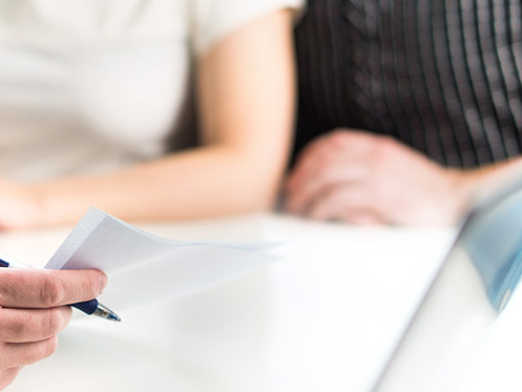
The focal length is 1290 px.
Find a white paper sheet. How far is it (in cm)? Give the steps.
Position in the image: (152, 260)
Endpoints: (54, 253), (270, 262)
Apparent span = √((270 - 54)² + (262 - 253)²) = 216 px
Actual span ≈ 14.0 cm
Distance from the camera = focal length × actual span / apparent span = 1290 × 14.0 / 216 = 83.6 cm
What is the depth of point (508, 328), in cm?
90.8
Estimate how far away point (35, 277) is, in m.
0.76
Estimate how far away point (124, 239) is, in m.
0.77
